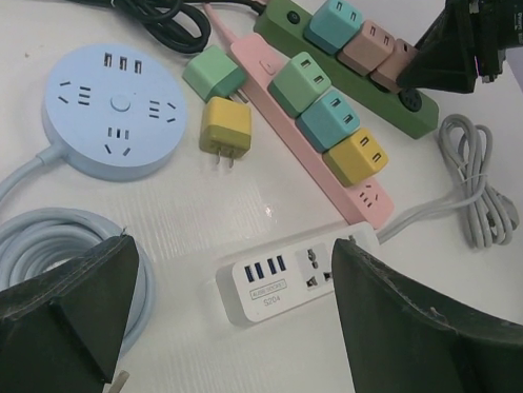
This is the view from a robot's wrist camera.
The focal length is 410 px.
If someone named the wrong side of the teal plug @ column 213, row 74 for the pink power strip @ column 362, row 202 from the camera's view, which side would the error say: left or right? left
Suppose the teal plug gets packed so it sits right over the pink power strip @ column 362, row 202. In the photo, does the teal plug move left or right? right
If a loop walks image rows from top to bottom, which of the pink power strip @ column 362, row 202 or the teal plug does it hit first? the teal plug
